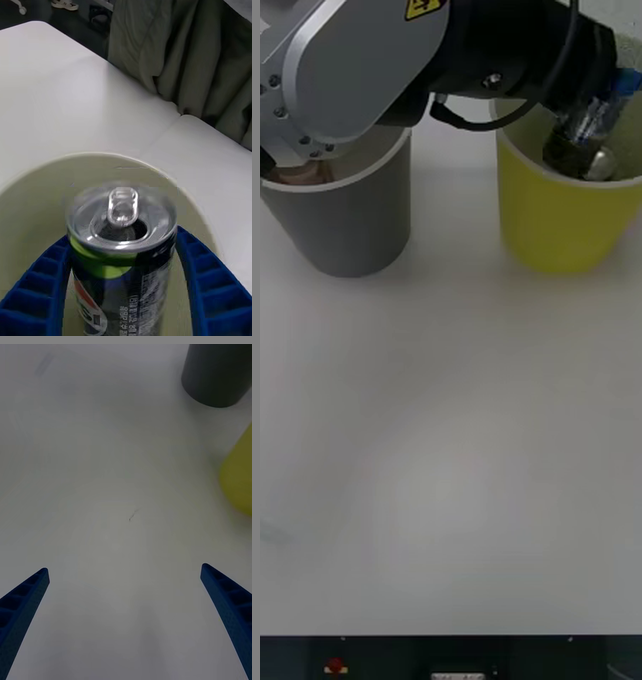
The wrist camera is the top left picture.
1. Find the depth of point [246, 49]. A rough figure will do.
Approx. 44cm.
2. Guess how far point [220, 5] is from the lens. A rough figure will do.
Approx. 40cm.
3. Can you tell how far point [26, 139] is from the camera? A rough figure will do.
Approx. 50cm.
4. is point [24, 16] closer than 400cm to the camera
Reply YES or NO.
YES.
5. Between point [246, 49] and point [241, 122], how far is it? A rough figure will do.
Approx. 17cm.
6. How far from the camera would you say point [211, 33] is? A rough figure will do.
Approx. 44cm.
